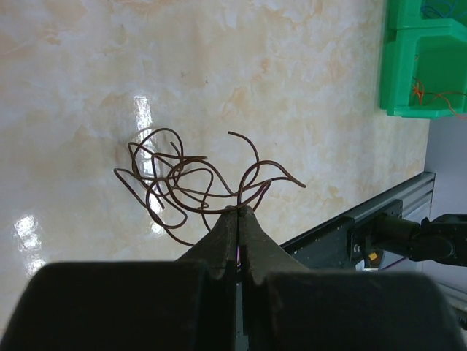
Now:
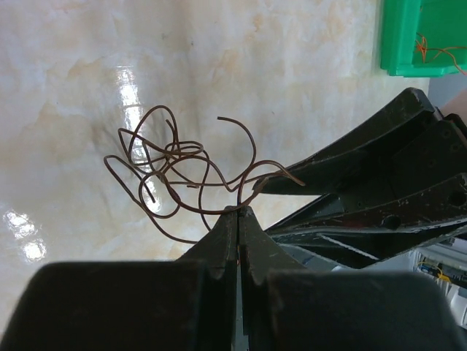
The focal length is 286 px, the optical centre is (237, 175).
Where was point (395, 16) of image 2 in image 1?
[392, 63]
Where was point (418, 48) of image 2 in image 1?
[414, 92]
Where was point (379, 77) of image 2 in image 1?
[378, 117]
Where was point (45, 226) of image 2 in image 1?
[68, 232]
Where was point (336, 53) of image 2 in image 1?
[336, 93]
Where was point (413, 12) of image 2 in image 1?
[408, 60]
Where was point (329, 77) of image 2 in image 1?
[330, 115]
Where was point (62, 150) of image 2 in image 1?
[89, 166]
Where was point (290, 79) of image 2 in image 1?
[293, 115]
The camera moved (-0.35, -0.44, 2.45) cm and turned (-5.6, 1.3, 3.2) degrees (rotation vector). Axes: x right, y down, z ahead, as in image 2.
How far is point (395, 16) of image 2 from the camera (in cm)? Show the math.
Same point in image 1: (392, 63)
Lens distortion: small
Without the rotation = (392, 63) rotated by (5.6, -1.3, -3.2) degrees = (383, 22)
Parallax in x = 383 - 395 = -12 px
Pixels from centre = 383 - 237 = 146 px
Depth = (focal length * move right - pixels from centre * move ahead) / parallax = (286 * (-0.35) - 146 * 2.45) / (-12) = (-100.1 - 357.7) / (-12) = -457.8 / (-12) = 38.1 cm
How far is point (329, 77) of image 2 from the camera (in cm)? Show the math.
Same point in image 1: (330, 115)
Lens distortion: small
Without the rotation = (330, 115) rotated by (5.6, -1.3, -3.2) degrees = (321, 81)
Parallax in x = 321 - 329 = -8 px, too small to triangulate
Estimated depth: about 34.4 cm
